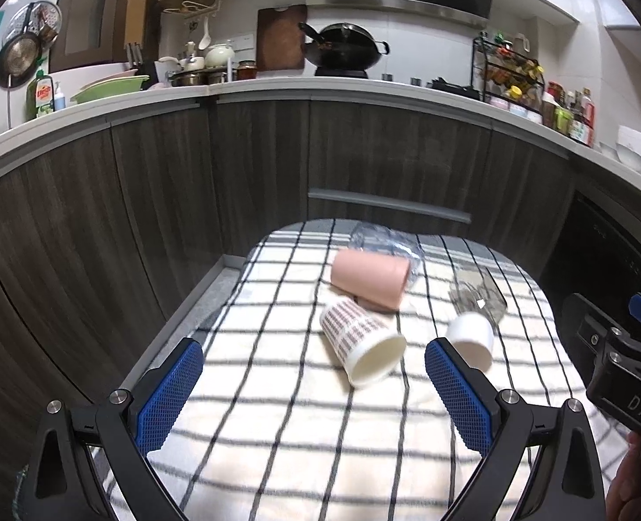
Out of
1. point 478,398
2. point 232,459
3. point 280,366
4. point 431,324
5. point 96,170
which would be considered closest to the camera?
point 478,398

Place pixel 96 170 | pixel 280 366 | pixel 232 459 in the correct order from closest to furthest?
pixel 232 459
pixel 280 366
pixel 96 170

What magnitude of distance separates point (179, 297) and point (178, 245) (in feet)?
0.649

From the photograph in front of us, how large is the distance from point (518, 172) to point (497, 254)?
16.93 inches

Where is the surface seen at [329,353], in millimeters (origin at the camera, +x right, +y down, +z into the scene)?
(11, 113, 314)

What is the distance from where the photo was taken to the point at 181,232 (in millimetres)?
836

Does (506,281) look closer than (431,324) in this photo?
No

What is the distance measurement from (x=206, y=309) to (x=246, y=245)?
0.318 meters

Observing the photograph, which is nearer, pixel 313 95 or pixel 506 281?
pixel 506 281

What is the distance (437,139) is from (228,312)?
775 mm

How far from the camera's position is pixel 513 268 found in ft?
1.609

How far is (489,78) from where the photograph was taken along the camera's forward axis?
2.948 ft

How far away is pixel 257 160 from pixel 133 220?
48.2 cm

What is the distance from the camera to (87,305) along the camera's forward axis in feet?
1.531

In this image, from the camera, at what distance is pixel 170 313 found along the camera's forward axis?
83.7cm

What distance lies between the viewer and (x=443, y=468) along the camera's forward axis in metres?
0.188

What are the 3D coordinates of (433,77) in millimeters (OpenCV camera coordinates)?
(572, -915, 1032)

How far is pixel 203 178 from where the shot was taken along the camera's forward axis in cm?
90.4

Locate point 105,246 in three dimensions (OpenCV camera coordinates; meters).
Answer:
(-0.536, -0.037, 0.515)

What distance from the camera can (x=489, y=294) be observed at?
360 millimetres

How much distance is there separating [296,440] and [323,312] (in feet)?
0.509

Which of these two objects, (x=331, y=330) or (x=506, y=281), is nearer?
(x=331, y=330)

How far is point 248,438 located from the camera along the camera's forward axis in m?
0.216
